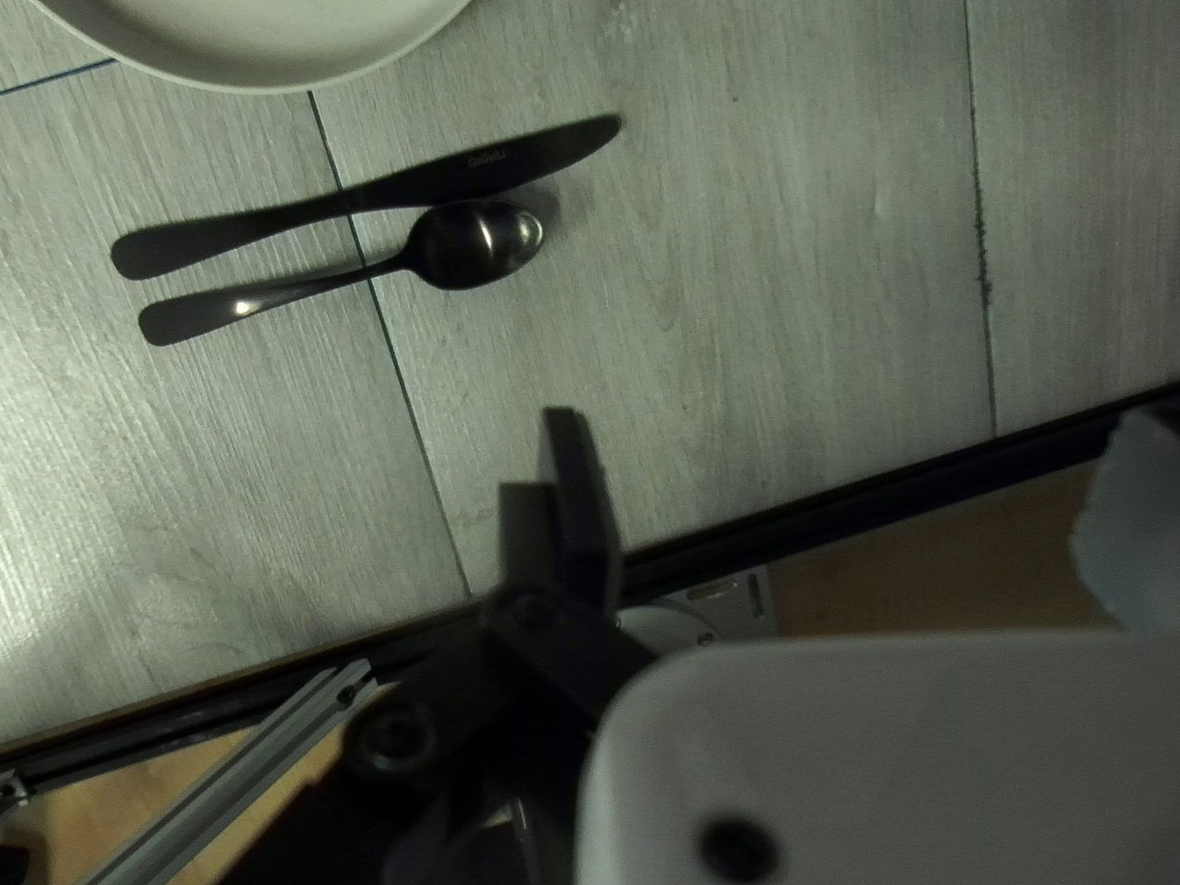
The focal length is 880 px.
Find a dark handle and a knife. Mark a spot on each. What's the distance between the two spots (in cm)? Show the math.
Dark handle: at (155, 250), depth ≈ 40.5 cm
Knife: at (488, 170), depth ≈ 40.6 cm
Difference across the image ≈ 15.8 cm
Depth difference = 40.6 − 40.5 = 0.1 cm
Total distance = √(difference across the image² + depth difference²) = √(15.8² + 0.1²) = 15.8 cm
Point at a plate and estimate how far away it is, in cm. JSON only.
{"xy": [215, 44], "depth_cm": 37.2}
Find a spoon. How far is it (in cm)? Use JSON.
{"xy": [472, 244], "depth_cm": 40.1}
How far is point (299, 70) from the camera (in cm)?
37.1
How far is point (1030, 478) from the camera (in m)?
0.49
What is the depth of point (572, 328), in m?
0.44
